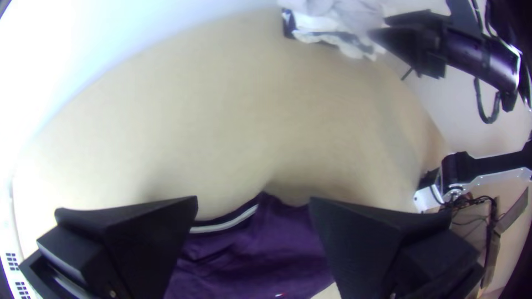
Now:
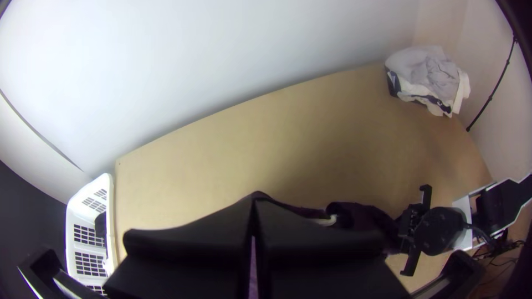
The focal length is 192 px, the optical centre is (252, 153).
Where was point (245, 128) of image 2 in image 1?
[96, 107]
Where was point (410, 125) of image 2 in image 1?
[312, 69]
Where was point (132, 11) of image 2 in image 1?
out of view
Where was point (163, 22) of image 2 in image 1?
out of view
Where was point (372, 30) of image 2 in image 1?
out of view
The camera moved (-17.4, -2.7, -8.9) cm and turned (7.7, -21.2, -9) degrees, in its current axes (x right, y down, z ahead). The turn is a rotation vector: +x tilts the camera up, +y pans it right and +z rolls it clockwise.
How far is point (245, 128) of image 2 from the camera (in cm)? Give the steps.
Same point in image 1: (96, 107)
Lens distortion: too large to triangulate
Depth: about 51.0 cm
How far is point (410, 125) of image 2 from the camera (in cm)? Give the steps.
Same point in image 1: (312, 69)
Lens distortion: too large to triangulate
Depth: about 41.4 cm
